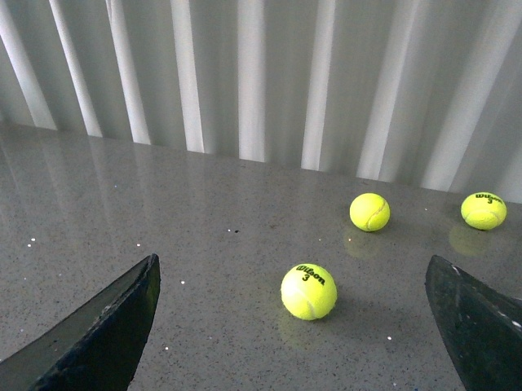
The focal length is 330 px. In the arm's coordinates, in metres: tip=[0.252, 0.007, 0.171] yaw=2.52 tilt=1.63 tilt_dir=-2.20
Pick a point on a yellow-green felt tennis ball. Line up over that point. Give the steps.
Yellow-green felt tennis ball: at (308, 289)
Where the gripper would land: below the image
Offset right in the image ~ 0.052 m
Offset up in the image ~ 0.209 m
Image right, in the arm's axes = (cos(yaw), sin(yaw)) = (cos(2.52), sin(2.52)) = (-0.813, 0.582)
Image up, in the arm's axes = (-sin(yaw), cos(yaw)) = (-0.582, -0.813)
Move = offset right * image right + offset up * image up = 0.052 * (-0.813, 0.582) + 0.209 * (-0.582, -0.813) = (-0.164, -0.140) m
Target = tip + move = (0.252, 0.007) + (-0.164, -0.140) = (0.088, -0.133) m
Length of the move = sqrt((-0.164)**2 + (-0.140)**2) = 0.216 m
Lined up before the move (within 0.02 m)? 0.216 >= 0.02, so no
